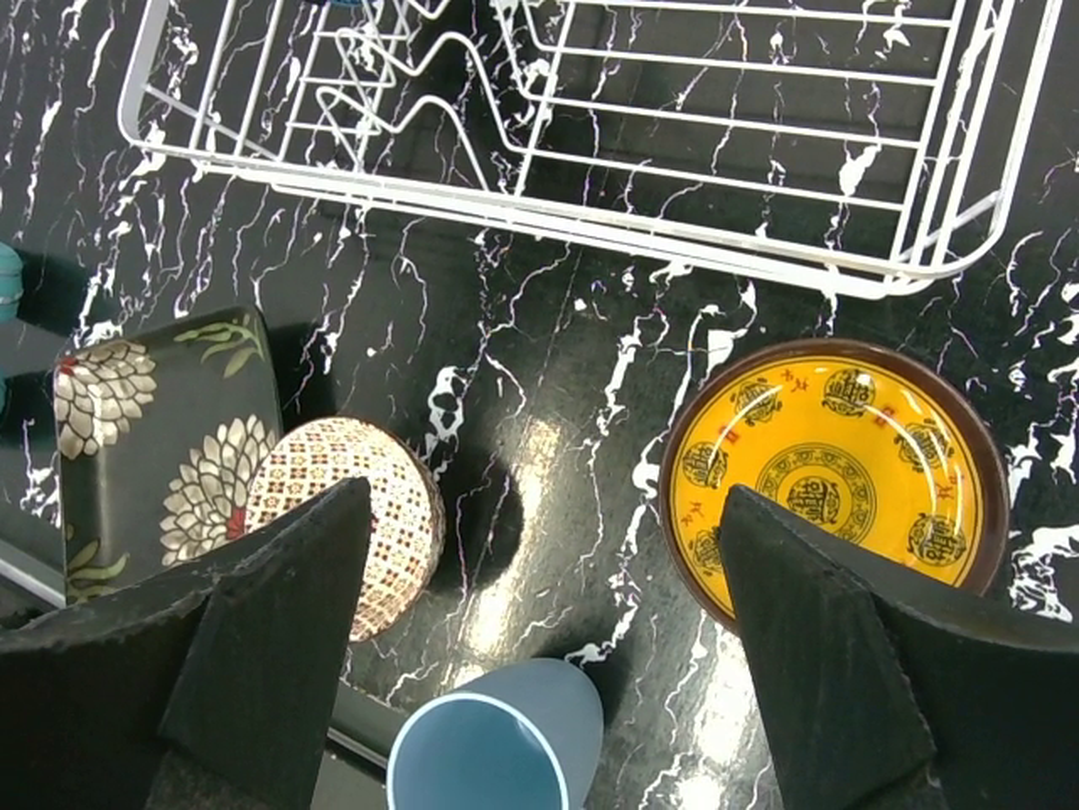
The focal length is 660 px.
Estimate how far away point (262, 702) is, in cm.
9.4
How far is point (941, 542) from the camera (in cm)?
29.7
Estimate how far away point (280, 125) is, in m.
0.45
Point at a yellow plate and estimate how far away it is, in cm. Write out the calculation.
Location: (845, 431)
Endpoints: (664, 490), (997, 454)
Span in pixels = √((997 - 664)² + (490 - 454)²) = 335 px
Actual span ≈ 14.7 cm
Depth = focal length × actual span / span in pixels = 660 × 14.7 / 335 = 29.0 cm
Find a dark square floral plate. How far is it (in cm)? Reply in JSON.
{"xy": [166, 412], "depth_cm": 45.3}
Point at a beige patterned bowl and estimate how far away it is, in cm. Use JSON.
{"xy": [327, 451], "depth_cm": 34.1}
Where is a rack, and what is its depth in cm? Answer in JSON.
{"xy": [784, 142], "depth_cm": 34.2}
